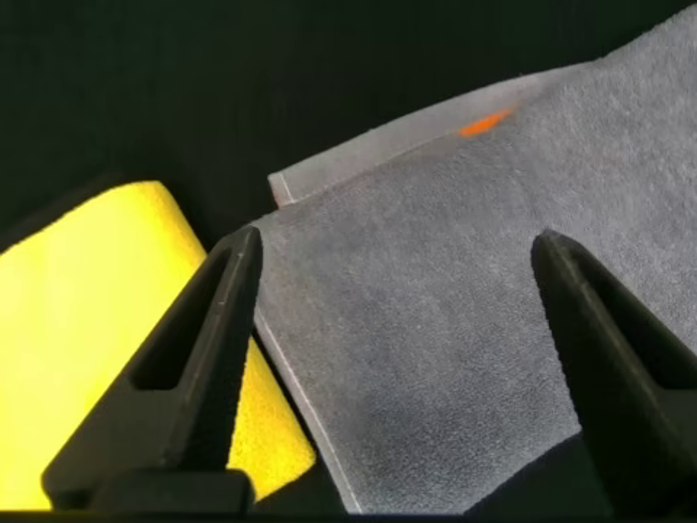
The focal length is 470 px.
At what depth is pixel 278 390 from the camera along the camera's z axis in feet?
0.702

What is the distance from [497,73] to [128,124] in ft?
0.692

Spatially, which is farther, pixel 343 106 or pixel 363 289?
pixel 343 106

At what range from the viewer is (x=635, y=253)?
0.857 feet

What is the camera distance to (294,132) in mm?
257

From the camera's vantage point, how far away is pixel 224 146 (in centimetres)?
25.2

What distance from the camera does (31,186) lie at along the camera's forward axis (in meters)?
0.239

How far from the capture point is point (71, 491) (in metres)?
0.062

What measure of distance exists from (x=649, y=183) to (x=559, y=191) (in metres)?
0.058

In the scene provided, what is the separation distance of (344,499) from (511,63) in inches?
10.15

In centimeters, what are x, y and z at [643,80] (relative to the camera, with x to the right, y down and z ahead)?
(17.5, -10.7, 27.3)

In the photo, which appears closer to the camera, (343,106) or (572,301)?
(572,301)

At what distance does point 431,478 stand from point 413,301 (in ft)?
0.286

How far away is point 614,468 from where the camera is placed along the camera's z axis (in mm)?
85

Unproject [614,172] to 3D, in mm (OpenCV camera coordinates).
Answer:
(153, -51, 265)

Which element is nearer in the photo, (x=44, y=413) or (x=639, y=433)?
(x=639, y=433)

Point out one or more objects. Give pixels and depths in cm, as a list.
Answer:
- yellow towel (58,349): 18.6 cm

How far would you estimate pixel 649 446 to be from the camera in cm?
7.3
